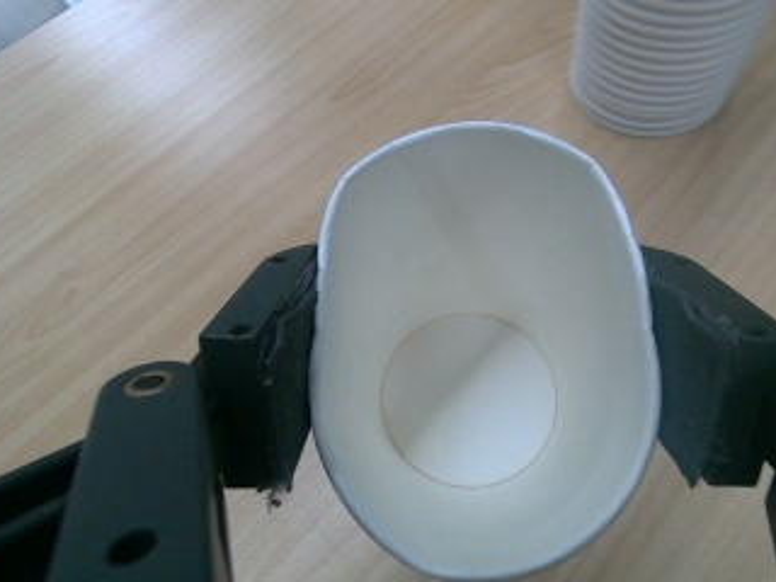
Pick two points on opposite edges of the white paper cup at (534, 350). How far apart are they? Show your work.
Real size ≈ 6.0 cm
Opposite edges: (314, 350), (653, 350)
Apparent size = 653 − 314 = 339 px
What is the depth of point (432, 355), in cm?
13.6
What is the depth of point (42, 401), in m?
0.215
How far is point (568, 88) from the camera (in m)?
0.257
